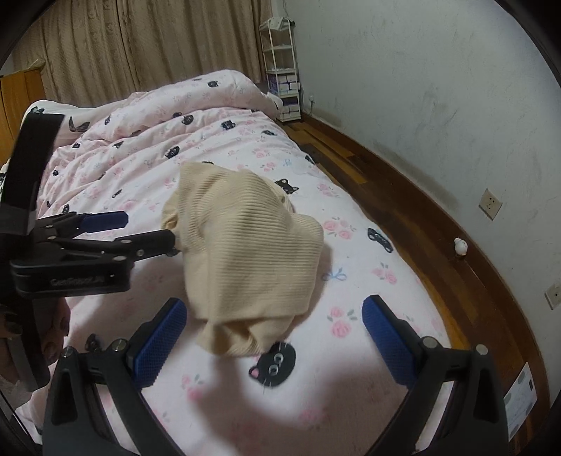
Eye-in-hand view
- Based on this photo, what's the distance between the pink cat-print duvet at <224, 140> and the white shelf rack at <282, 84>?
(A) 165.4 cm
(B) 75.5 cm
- A
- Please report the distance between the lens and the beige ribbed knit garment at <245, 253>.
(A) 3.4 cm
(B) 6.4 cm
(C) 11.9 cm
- C
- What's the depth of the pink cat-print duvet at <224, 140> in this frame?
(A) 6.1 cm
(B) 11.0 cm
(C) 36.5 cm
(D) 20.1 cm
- C
